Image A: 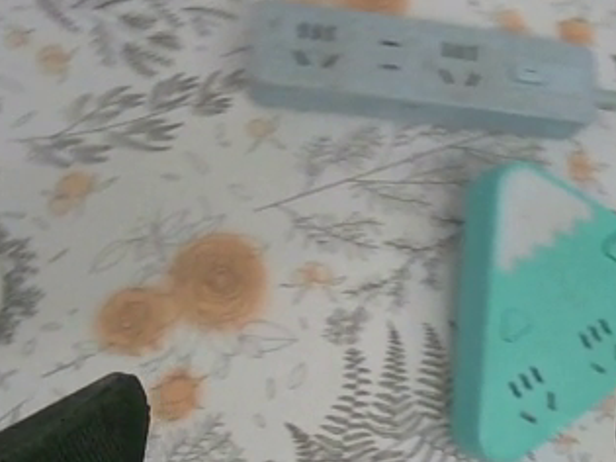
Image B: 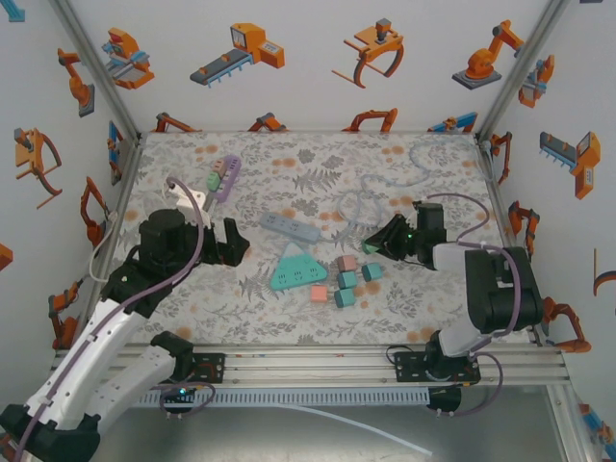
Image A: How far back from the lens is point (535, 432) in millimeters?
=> ~327 mm
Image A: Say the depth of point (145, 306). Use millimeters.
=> ~352 mm
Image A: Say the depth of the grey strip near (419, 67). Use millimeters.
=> ~370 mm
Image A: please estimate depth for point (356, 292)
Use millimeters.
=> ~367 mm
